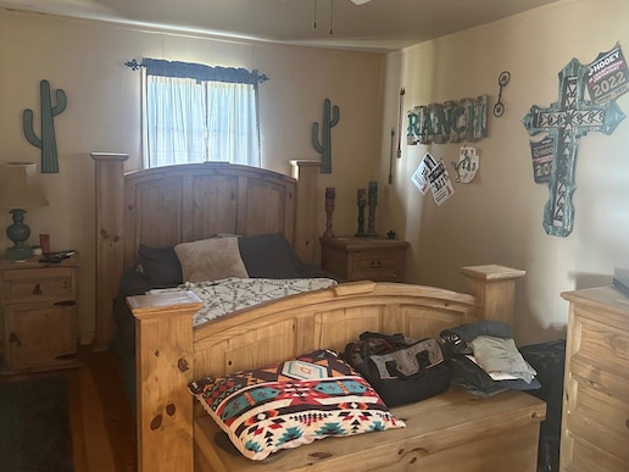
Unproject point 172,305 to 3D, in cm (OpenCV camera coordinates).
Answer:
(-47, 23, 178)

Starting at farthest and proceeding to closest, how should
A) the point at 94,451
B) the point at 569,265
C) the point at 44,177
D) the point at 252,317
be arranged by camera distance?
the point at 44,177 → the point at 569,265 → the point at 94,451 → the point at 252,317

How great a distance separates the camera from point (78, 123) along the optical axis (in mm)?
3779

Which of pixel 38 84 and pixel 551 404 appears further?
pixel 38 84

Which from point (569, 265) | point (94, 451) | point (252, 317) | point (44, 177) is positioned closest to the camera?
point (252, 317)

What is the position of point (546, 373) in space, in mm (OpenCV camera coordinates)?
(1147, 680, 2713)

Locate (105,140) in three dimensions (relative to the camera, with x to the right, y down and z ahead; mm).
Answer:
(-1528, -695, 3863)

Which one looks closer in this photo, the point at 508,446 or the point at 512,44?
the point at 508,446

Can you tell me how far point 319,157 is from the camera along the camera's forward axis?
4.64 meters

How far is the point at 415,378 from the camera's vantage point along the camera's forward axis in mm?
2108

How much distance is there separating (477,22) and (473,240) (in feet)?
4.81

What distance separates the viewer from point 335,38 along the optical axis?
412 cm

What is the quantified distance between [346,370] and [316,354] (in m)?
0.16

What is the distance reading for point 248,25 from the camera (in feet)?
12.2

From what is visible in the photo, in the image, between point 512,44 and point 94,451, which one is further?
point 512,44

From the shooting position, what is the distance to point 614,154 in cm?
286

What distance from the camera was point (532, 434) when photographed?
218cm

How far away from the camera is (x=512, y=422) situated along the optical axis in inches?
82.1

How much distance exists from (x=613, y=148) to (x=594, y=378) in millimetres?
1262

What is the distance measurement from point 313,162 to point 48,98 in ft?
6.54

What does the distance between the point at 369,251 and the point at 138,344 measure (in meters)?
2.75

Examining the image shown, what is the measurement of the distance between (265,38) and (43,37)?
5.20 ft

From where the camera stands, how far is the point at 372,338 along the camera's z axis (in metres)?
2.27
